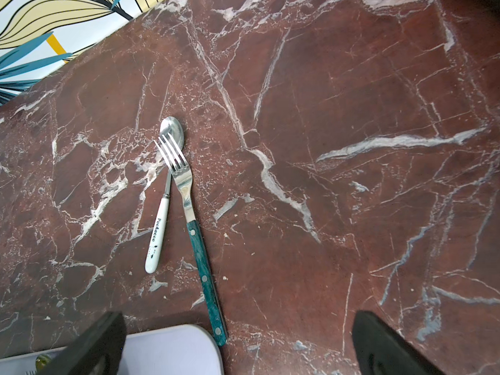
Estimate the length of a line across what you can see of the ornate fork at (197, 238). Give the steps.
Real span ≈ 20.9 cm
Edges: (167, 137), (226, 333)
Apparent span = √((226 - 167)² + (333 - 137)²) = 205 px
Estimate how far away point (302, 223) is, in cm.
23.4
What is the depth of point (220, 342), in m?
0.23
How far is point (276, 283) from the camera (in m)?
0.23
